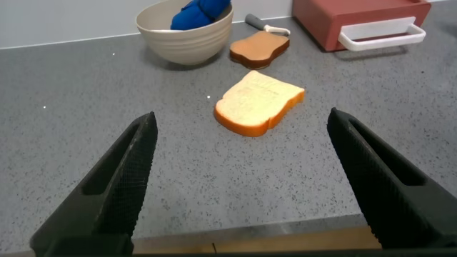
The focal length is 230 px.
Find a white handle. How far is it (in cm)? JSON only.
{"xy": [378, 28], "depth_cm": 46.1}
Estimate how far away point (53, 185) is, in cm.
30.7
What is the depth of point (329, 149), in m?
0.317
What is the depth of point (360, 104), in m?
0.376
